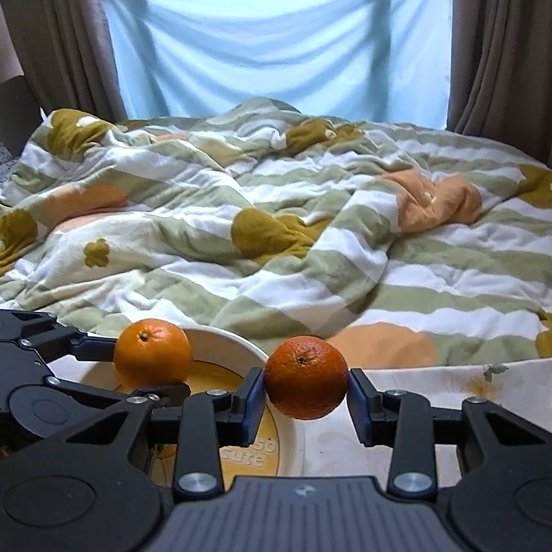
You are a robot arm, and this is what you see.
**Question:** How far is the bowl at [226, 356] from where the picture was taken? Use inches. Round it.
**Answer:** ~11 in

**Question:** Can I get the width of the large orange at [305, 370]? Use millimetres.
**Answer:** ~31 mm

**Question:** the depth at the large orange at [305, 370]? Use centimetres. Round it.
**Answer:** ~13 cm

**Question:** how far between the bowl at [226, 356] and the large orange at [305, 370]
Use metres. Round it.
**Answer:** ~0.17 m

